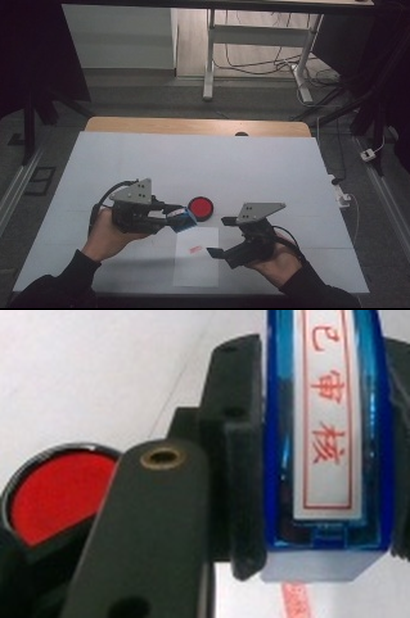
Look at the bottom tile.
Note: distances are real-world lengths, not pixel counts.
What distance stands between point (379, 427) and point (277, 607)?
0.531 ft

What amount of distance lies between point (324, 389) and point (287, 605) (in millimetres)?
165

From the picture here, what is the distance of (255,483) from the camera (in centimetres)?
8.9

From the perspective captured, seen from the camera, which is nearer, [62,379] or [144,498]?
[144,498]

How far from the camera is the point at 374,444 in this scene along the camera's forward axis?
9.3 cm

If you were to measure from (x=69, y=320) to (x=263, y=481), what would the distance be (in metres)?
0.303

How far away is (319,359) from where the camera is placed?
0.096 metres

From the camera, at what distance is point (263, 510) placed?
0.305 feet

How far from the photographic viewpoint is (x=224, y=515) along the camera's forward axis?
9.3cm

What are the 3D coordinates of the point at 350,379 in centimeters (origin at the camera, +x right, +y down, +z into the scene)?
(2.7, -1.6, 9.5)

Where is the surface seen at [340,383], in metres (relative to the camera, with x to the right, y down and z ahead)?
(0.025, -0.015, 0.095)

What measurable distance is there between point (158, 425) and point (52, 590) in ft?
0.757

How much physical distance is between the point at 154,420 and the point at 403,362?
0.716 ft

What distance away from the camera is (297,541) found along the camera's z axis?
95mm

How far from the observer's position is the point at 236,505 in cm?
9.1

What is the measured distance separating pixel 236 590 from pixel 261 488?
0.164 m

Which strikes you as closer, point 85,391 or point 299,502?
point 299,502

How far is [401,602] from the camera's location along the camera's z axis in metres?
0.237

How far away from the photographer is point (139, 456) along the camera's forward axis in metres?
0.082

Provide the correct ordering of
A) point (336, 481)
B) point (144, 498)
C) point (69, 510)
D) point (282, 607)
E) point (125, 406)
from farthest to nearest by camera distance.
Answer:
point (125, 406) → point (69, 510) → point (282, 607) → point (336, 481) → point (144, 498)

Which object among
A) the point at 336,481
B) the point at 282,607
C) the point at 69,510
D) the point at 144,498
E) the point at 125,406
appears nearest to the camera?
the point at 144,498

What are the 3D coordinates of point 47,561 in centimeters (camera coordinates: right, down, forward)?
(-2.1, 1.3, 7.8)

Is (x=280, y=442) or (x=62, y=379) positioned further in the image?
(x=62, y=379)
